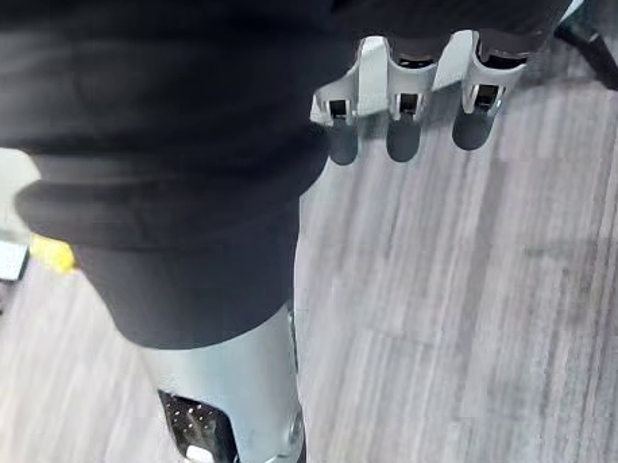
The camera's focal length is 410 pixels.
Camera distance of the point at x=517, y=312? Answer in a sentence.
The camera is 59.8 centimeters from the point at x=517, y=312.
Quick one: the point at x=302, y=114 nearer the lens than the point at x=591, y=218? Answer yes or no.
Yes.
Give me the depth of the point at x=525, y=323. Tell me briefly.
Estimated at 58.5 centimeters.
